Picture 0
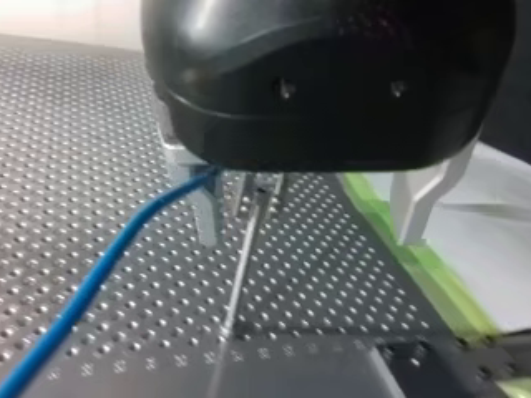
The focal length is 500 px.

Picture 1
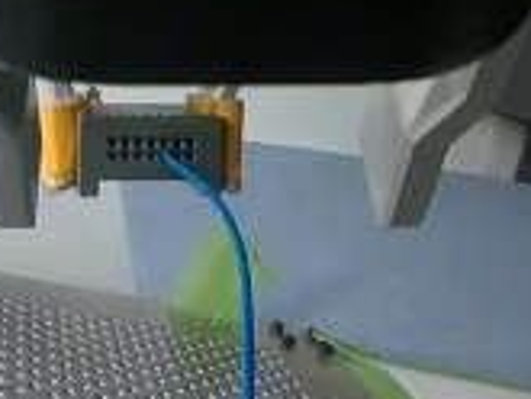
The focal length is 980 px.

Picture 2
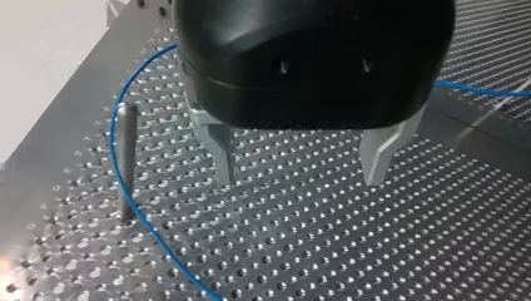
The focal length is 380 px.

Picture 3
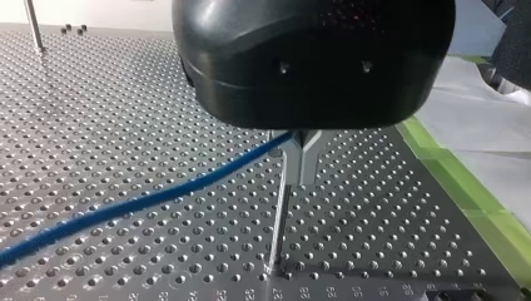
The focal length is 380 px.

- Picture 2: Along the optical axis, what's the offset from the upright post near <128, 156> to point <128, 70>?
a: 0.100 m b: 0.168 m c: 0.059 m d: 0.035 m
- b
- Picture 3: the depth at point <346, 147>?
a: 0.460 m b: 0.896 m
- a
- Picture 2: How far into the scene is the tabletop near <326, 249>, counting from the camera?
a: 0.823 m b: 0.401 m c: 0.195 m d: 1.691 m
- b
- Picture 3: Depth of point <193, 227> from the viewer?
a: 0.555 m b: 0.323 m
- b
